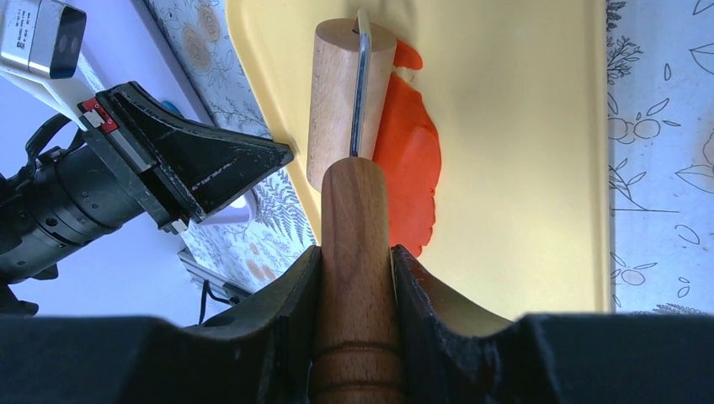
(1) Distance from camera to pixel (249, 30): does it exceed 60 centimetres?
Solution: no
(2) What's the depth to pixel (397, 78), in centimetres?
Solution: It's 19.7 centimetres away.
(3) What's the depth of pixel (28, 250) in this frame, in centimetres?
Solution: I'd say 22.8 centimetres.
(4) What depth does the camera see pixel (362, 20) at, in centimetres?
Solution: It's roughly 16.8 centimetres from the lens.
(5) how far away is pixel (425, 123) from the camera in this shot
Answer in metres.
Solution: Depth: 0.201 metres.
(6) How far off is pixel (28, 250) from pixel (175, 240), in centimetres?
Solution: Just about 58.6 centimetres.
